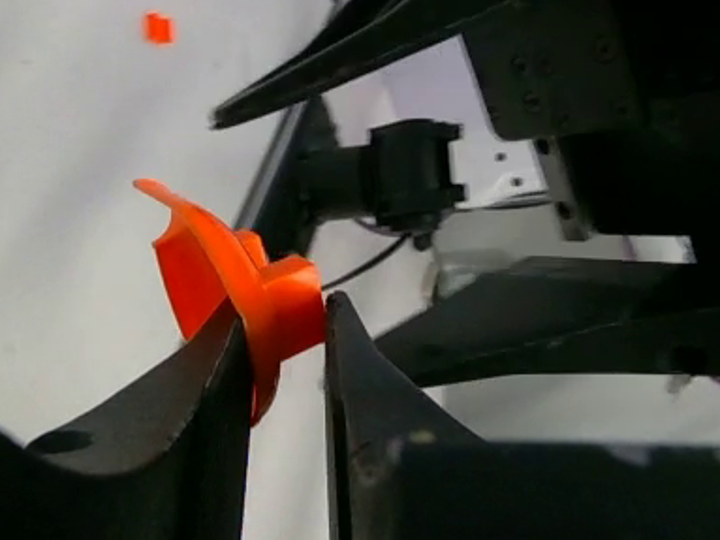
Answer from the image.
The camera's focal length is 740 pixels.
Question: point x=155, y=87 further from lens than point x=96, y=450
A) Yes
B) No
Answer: A

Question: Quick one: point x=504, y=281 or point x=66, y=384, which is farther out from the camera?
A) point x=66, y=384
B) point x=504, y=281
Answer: A

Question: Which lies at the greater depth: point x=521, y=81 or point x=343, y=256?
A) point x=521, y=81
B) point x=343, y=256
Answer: B

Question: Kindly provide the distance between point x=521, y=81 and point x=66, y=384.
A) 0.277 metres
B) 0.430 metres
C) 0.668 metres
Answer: A

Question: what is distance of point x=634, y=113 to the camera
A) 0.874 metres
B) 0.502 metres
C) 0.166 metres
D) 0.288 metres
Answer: C

